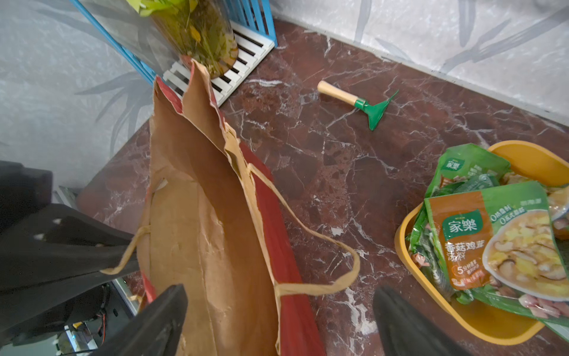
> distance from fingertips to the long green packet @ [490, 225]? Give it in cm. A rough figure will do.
31 cm.
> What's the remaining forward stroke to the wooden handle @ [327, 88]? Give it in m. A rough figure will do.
0.41 m.
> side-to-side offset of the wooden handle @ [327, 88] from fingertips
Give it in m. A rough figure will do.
Right by 0.10 m.
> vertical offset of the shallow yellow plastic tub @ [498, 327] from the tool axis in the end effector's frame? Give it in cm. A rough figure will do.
Down by 17 cm.
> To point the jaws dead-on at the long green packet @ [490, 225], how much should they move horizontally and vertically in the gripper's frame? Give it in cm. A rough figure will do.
Right by 26 cm; down by 7 cm.
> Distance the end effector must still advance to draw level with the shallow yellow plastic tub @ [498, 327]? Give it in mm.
84 mm.
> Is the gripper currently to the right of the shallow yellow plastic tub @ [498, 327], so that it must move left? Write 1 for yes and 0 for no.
0
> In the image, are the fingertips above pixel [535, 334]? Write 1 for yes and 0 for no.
1.
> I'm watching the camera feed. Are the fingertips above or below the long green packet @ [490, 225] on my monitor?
Below.
